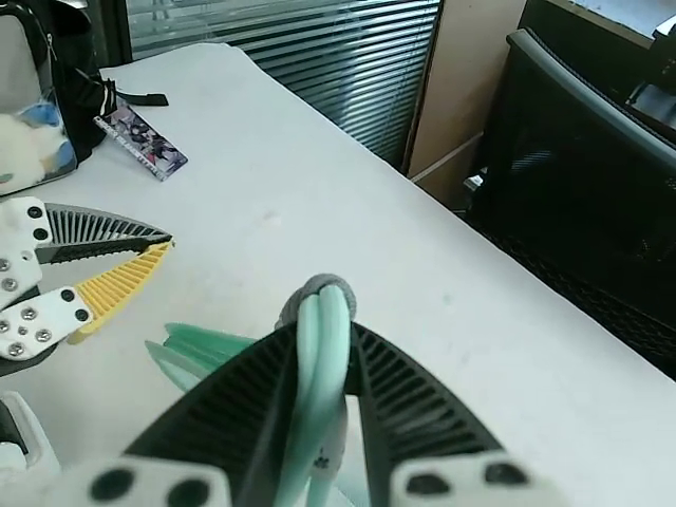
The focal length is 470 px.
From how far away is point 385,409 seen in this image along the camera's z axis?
0.097m

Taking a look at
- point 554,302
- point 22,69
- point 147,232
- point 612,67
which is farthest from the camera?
point 612,67

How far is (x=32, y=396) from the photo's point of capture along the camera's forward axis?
14.60 inches

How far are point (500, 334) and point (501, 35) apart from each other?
0.997m

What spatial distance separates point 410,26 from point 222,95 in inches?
24.00

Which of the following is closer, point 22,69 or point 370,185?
point 22,69

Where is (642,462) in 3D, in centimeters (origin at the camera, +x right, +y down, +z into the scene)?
(26.9, 19.1, 43.5)

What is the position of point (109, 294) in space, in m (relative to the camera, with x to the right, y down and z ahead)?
(-0.117, 0.020, 0.235)

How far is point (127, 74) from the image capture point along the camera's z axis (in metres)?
0.681

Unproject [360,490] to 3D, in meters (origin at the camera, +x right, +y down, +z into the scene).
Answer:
(0.010, 0.184, 0.371)

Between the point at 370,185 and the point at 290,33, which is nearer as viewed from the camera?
the point at 370,185

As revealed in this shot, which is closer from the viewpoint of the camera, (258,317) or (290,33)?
(258,317)

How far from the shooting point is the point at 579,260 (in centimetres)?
68.1

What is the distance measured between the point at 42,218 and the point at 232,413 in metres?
0.180

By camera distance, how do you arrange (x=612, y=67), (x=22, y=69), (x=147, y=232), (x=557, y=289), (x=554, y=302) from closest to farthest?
1. (x=147, y=232)
2. (x=22, y=69)
3. (x=554, y=302)
4. (x=557, y=289)
5. (x=612, y=67)

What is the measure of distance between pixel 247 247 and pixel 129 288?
0.890ft

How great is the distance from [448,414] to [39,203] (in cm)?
21.6

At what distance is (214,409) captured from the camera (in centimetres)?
9.7

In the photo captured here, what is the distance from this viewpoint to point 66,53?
478mm

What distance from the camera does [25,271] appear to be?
203mm

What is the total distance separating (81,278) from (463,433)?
45.1 cm

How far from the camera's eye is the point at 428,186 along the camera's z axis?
1383 mm

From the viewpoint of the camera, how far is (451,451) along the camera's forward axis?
8.4cm
